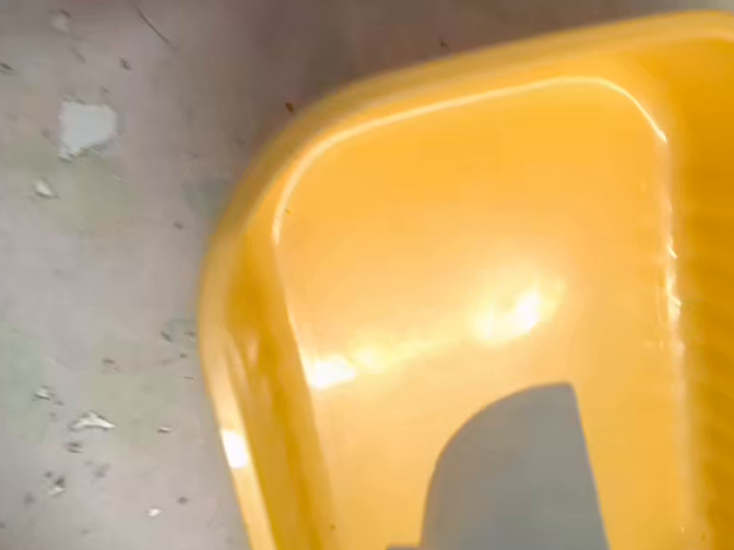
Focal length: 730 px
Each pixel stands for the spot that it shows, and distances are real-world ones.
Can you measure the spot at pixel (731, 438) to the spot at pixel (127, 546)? 200 mm
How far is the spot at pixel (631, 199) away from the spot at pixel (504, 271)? 49 mm
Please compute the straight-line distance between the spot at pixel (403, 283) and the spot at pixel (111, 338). 84 mm
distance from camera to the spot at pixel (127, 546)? 244 mm
